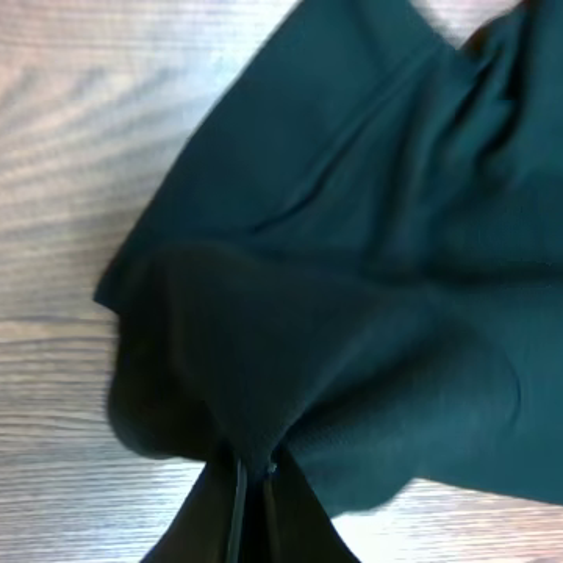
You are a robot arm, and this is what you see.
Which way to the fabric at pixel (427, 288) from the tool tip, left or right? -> right
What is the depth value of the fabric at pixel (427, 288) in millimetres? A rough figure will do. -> 267 millimetres
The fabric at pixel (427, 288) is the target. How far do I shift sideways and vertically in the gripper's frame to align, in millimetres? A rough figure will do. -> right: 90 millimetres, then down: 48 millimetres
